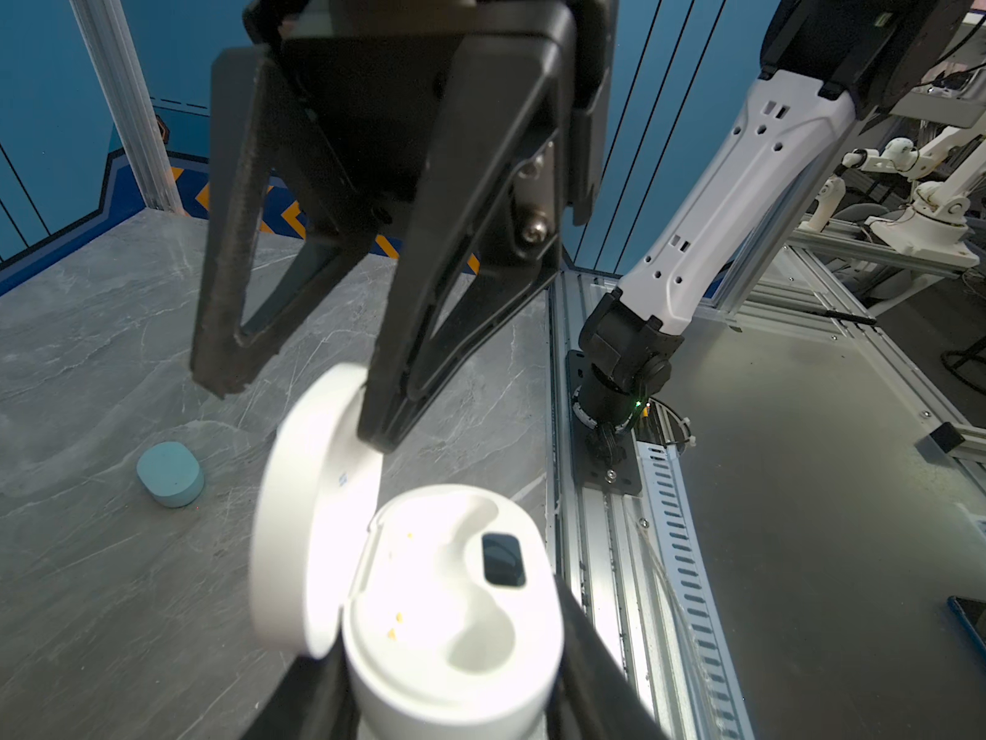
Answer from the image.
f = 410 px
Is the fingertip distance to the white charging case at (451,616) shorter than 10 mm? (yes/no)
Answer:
no
